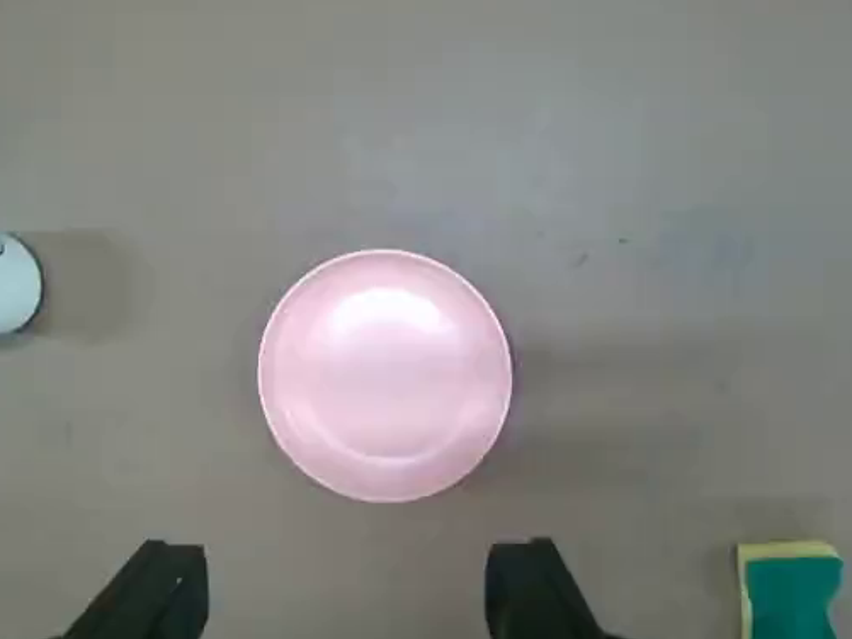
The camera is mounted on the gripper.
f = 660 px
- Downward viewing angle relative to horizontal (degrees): 83
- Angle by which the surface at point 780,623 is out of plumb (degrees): 84
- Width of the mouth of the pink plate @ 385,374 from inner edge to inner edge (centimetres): 19
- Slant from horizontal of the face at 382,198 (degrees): 0
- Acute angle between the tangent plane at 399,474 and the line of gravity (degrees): 69
